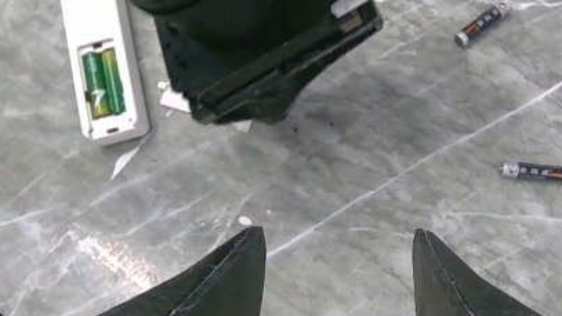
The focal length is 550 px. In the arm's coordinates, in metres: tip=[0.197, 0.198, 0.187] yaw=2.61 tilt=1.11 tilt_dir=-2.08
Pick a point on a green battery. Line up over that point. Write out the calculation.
Green battery: at (94, 80)
Where the gripper would land: (362, 275)
Error right in the image ≈ -0.164 m
Error up in the image ≈ 0.116 m
Image right, in the arm's axes = (cos(yaw), sin(yaw)) = (cos(2.61), sin(2.61)) = (-0.862, 0.507)
Image up, in the arm's axes = (-sin(yaw), cos(yaw)) = (-0.507, -0.862)
Move = error right × image right + error up × image up = -0.164 × (-0.862, 0.507) + 0.116 × (-0.507, -0.862) = (0.083, -0.183) m
New position = tip + move = (0.197, 0.198) + (0.083, -0.183) = (0.280, 0.015) m
Length of the move = √(0.083² + (-0.183)²) = 0.201 m
Lined up to begin with (within 0.02 m)? 0.201 ≥ 0.02, so no
